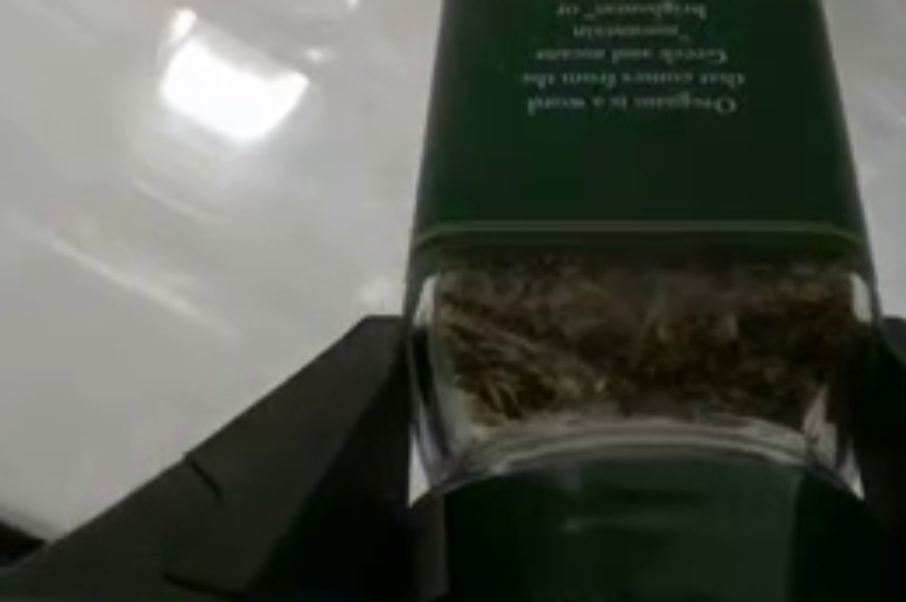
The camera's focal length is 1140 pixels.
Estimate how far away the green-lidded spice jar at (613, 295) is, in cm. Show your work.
Real size ≈ 4.0 cm
Edges: (407, 295), (872, 295)
Size in the image = 872 - 407 = 465 px
Depth = focal length * real size / size in the image = 1140 * 4.0 / 465 = 9.8 cm
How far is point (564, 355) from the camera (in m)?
0.09
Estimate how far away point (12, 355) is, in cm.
31.9
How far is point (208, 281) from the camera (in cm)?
26.8
